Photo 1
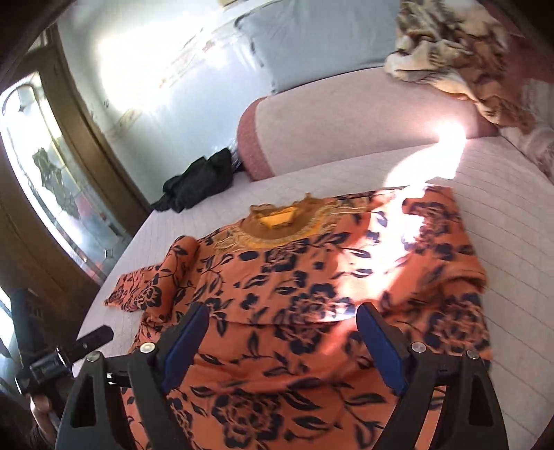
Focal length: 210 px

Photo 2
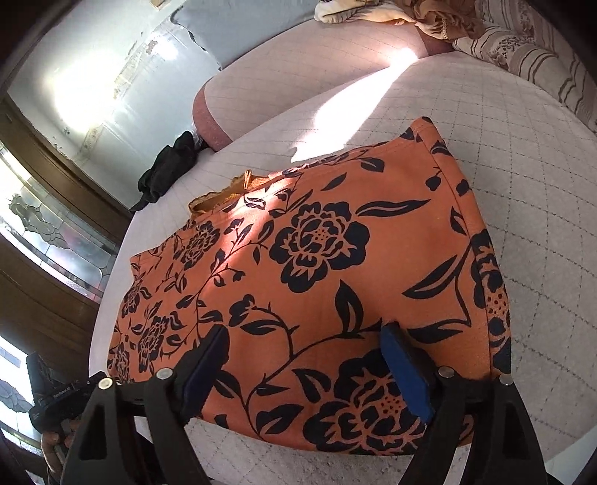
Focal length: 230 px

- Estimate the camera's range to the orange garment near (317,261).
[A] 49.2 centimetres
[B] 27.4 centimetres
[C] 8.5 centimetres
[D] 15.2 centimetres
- D
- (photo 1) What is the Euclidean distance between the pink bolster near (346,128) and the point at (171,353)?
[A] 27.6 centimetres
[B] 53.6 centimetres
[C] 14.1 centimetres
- B
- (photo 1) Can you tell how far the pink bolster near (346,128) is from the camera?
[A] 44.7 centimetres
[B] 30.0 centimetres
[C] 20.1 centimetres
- A
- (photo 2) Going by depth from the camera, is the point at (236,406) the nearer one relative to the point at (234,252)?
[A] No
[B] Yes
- B
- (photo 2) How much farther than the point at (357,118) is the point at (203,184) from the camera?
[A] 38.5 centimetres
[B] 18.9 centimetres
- B
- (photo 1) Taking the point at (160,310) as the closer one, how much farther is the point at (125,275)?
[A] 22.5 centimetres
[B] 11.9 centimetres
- A
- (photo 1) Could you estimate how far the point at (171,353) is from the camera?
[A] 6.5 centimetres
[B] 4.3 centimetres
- A
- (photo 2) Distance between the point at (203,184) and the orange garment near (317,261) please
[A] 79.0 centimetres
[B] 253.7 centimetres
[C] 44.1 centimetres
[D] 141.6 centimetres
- C
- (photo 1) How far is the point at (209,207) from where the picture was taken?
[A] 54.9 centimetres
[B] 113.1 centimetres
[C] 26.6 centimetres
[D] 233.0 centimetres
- A
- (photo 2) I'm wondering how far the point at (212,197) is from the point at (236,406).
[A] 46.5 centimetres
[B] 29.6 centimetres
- B
